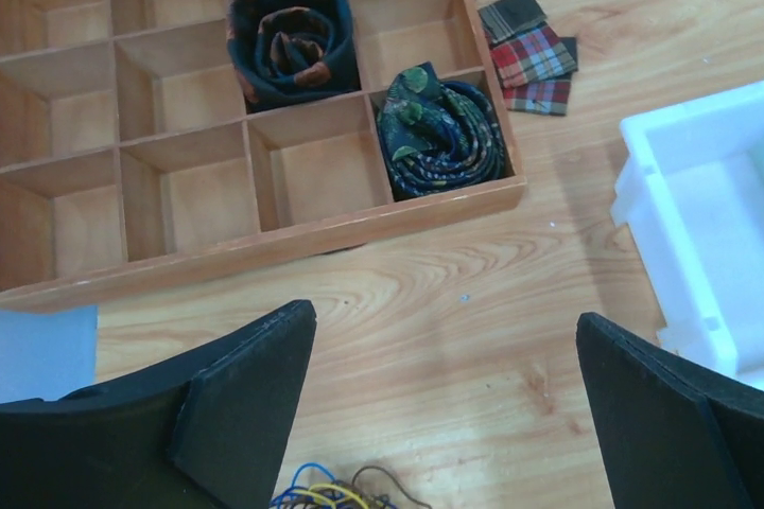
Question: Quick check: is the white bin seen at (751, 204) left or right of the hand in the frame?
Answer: Right

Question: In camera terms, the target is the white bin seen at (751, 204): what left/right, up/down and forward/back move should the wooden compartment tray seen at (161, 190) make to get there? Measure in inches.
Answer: Right by 16.7in, then down by 0.5in, then back by 0.8in

